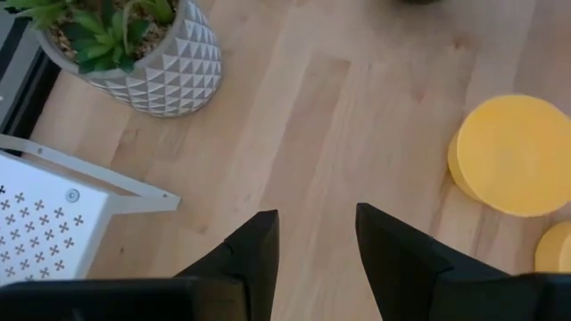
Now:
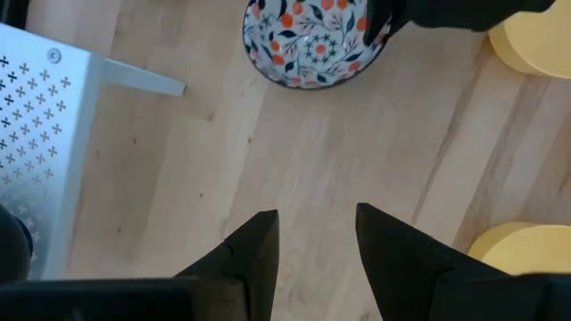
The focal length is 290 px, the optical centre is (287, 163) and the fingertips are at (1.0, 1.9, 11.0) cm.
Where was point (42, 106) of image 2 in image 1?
[49, 242]
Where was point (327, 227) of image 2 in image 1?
out of view
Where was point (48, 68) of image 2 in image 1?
[64, 206]
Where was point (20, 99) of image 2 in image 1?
[27, 234]
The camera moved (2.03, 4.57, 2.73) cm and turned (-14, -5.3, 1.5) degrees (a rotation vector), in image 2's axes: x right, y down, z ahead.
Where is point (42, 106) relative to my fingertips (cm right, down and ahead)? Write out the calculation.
Match in image 1: (49, 242)
Lens distortion: small
Corrected for the turn = (49, 242) rotated by (14, 5.3, -1.5) degrees = (99, 172)
Parallax in y = 172 − 106 = 66 px
Pixels from centre = 172 − 163 = 9 px
Depth = (focal length × move down − pixels from centre × move ahead) / parallax = (290 × 4.57 − 9 × 2.73) / 66 = (1325.3 − 24.57) / 66 = 1300.73 / 66 = 19.7 cm
Right of the camera ≈ -16.9 cm
Down from the camera ≈ -4.0 cm
Offset = (right, down, depth) − fingertips = (-16.9, -4.0, 19.7) − (1.0, 1.9, 11.0) = (-17.9, -5.9, 8.7) cm
If I closed now, would that point be between the fingertips? no
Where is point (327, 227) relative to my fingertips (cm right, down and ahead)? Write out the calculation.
Match in image 1: out of view, so can't triangulate
Depth by eye ≈ 31.2 cm
Right of the camera = (x − centre x) × depth / focal length = (327 − 287) × 31.2 / 290 = 4.3 cm
Down from the camera = (y − centre y) × depth / focal length = (227 − 163) × 31.2 / 290 = 6.9 cm
Offset = (right, down, depth) − fingertips = (4.3, 6.9, 31.2) − (1.0, 1.9, 11.0) = (3.3, 5.0, 20.2) cm
If I closed now, would that point be between the fingertips? no
